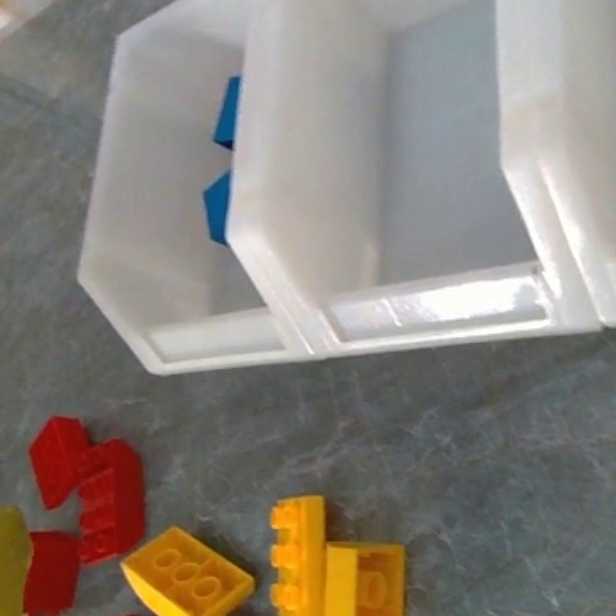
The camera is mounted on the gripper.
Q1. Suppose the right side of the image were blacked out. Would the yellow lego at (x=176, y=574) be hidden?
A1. No

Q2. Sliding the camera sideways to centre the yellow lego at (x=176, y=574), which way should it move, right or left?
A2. Left

